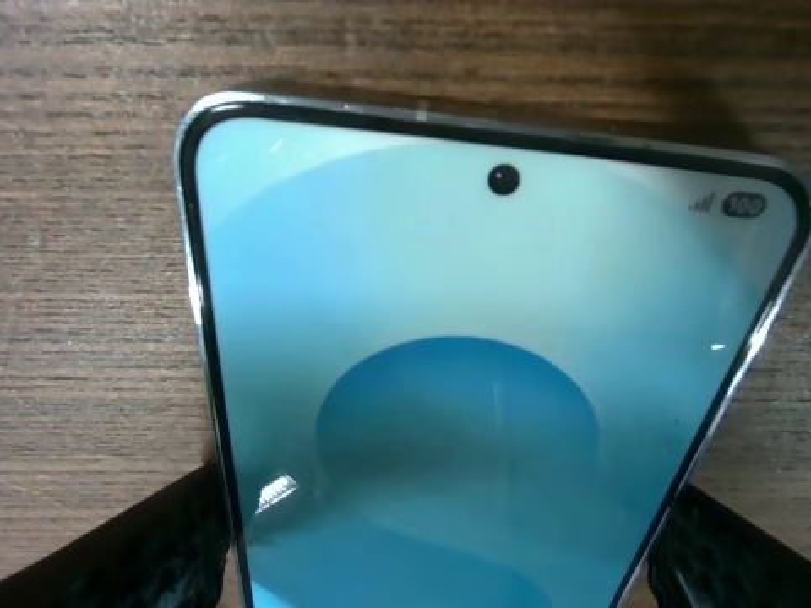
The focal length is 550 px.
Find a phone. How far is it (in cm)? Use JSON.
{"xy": [487, 287], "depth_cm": 6.5}
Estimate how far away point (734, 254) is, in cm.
6.5
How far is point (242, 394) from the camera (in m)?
0.075
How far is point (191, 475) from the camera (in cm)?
8.6
